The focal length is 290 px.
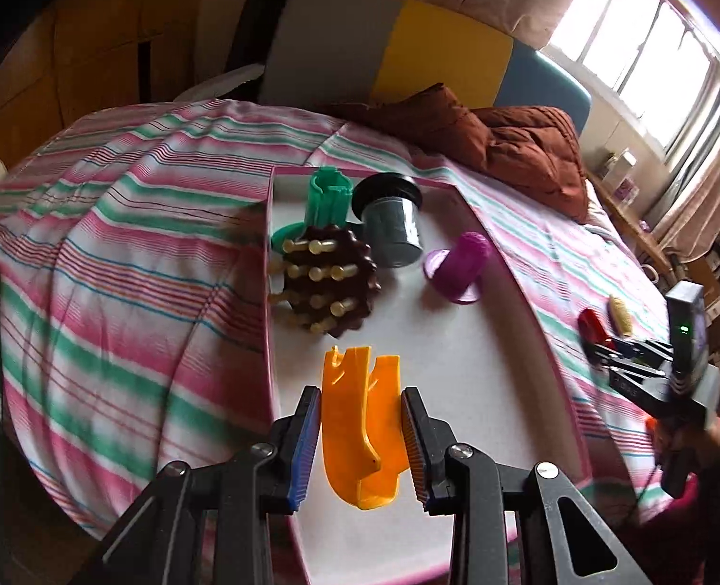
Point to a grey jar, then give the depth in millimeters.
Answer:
(393, 224), 199 millimeters

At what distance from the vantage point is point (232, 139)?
320 mm

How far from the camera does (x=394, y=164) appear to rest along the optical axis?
0.353m

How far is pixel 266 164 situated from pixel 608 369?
46.2 cm

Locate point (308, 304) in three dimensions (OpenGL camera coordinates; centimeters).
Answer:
(-2.8, -0.6, -15.5)

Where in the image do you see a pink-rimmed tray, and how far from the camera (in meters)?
[481,347], 0.203 meters

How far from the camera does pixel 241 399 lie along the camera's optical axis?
0.146m

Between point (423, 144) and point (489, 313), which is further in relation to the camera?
point (423, 144)

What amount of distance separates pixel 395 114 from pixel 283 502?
1.505 ft

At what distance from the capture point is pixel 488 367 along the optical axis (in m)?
0.194

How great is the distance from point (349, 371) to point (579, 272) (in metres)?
0.414

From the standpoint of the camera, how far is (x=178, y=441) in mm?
117

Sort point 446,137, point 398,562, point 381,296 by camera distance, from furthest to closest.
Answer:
point 446,137 > point 381,296 > point 398,562

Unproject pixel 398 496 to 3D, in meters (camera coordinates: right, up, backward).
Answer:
(0.022, -0.110, -0.129)

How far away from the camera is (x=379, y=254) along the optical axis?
19.6 centimetres

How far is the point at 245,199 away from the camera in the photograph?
0.250m

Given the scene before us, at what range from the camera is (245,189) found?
0.260 m

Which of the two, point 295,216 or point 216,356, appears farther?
point 295,216

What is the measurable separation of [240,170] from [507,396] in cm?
32.6
